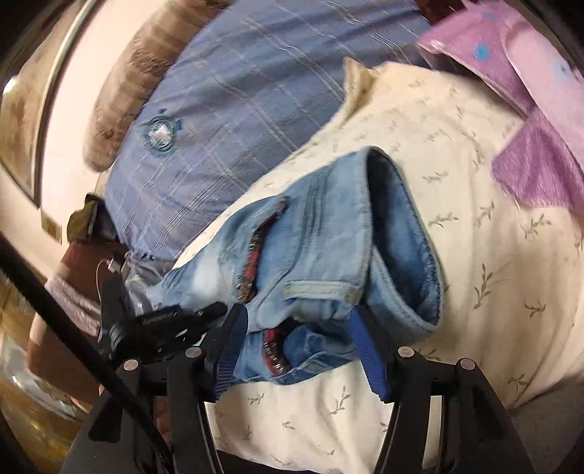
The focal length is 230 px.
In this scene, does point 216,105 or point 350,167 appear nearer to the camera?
point 350,167

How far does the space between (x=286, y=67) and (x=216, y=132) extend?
21.5 cm

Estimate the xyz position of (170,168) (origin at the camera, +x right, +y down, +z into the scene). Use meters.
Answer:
(-0.337, -0.218, 0.512)

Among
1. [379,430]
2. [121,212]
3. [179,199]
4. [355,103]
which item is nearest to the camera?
[379,430]

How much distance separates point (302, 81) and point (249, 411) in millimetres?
505

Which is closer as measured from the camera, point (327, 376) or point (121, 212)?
point (327, 376)

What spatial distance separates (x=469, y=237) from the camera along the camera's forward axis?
0.374 feet

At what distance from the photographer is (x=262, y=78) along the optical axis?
34.6 cm

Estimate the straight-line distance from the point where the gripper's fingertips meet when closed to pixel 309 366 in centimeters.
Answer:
4.2

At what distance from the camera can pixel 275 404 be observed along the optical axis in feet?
0.501

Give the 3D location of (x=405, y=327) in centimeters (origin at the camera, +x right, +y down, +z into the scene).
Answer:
(6.2, 4.4, 10.9)

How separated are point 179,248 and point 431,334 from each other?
696mm

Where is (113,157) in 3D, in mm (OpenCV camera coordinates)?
(-646, -326, 555)

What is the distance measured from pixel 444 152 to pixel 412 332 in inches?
6.19

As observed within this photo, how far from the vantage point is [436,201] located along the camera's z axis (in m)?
0.145

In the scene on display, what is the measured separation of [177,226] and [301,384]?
59.9 centimetres

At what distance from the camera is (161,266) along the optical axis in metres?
0.667

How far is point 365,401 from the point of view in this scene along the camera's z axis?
11.2cm

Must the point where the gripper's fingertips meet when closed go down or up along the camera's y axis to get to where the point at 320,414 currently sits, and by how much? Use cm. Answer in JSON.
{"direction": "down", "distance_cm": 7.9}

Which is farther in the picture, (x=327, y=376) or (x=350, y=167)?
(x=350, y=167)

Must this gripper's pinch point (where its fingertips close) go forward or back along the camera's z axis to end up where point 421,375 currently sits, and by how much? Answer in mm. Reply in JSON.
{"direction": "back", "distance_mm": 70}

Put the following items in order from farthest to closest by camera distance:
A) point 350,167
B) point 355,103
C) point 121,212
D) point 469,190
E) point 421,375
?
point 121,212
point 355,103
point 350,167
point 469,190
point 421,375

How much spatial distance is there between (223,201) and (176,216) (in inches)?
6.97

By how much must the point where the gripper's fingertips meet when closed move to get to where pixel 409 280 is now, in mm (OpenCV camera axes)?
(74, -16, 2)

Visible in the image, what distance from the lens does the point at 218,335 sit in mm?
87

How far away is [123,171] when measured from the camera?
0.559m

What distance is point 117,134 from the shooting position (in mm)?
485
